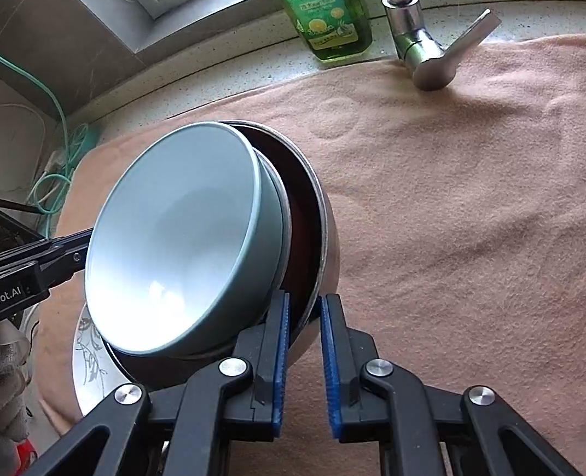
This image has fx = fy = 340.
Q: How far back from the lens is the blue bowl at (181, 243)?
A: Around 17.3cm.
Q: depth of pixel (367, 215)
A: Around 26.8cm.
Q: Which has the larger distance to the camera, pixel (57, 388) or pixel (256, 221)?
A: Pixel (57, 388).
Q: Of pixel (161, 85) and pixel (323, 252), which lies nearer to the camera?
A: Pixel (323, 252).
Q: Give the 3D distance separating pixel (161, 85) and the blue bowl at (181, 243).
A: Around 50.7cm.
